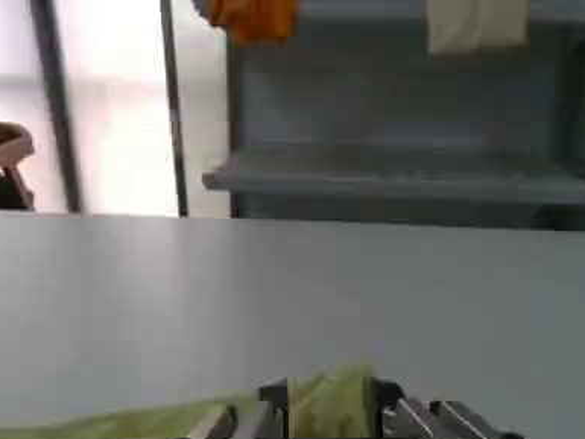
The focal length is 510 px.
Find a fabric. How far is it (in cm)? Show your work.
Position in the image: (471, 26)
Opposite edges: (427, 26), (526, 26)
Span in the image = 526 - 427 = 99 px
Physical span ≈ 19.2 cm
Depth = focal length × physical span / span in the image = 510 × 19.2 / 99 = 98.9 cm
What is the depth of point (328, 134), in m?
1.457
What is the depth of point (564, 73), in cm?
132.3
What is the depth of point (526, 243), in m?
0.563
